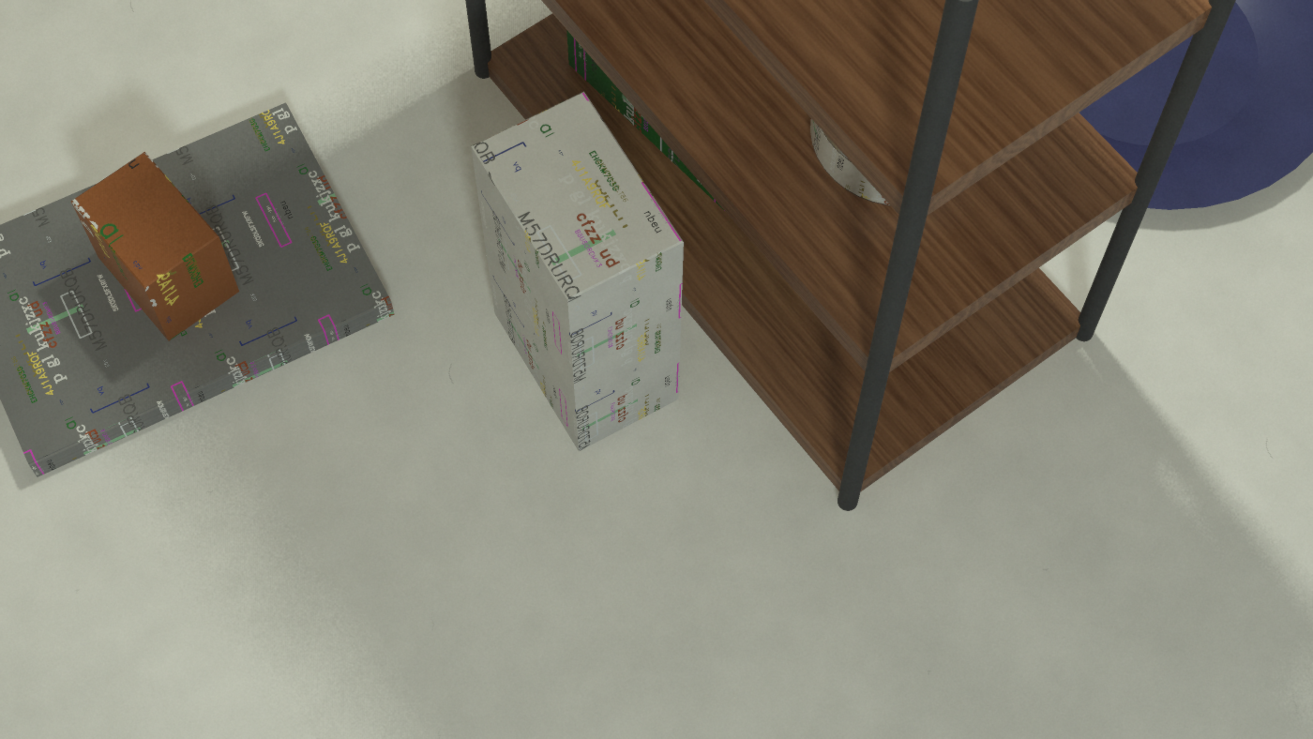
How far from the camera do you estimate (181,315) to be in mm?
1159

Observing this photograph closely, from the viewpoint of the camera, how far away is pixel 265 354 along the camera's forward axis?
1167mm

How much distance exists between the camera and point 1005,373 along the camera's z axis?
1.166m

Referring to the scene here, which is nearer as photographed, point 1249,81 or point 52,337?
point 52,337

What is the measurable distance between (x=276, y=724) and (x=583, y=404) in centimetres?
22.7

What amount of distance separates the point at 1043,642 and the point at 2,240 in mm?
611

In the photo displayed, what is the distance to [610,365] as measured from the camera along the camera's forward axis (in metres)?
1.087

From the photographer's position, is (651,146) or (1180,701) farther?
(651,146)

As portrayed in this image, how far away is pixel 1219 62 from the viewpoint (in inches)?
49.84

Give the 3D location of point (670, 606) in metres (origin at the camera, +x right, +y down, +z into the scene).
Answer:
(0.007, 0.124, 1.125)

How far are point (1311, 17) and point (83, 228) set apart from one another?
723 mm

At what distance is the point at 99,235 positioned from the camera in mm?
1126

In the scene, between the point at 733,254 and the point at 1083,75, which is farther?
the point at 733,254

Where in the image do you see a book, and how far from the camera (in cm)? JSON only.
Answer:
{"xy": [112, 350], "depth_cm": 116.8}

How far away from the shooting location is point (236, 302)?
1181 mm

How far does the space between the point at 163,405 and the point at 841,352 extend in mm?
368

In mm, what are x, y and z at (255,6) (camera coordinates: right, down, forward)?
(-240, -218, 1285)

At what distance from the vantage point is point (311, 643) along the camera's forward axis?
1.115 m
